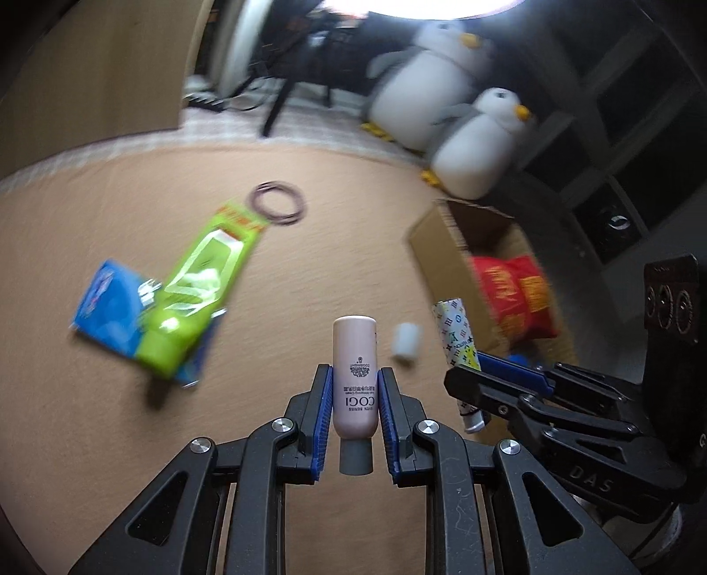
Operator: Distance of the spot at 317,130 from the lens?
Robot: ~34.4 cm
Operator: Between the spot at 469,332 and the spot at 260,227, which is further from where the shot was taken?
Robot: The spot at 260,227
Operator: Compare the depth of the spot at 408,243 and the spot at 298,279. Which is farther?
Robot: The spot at 408,243
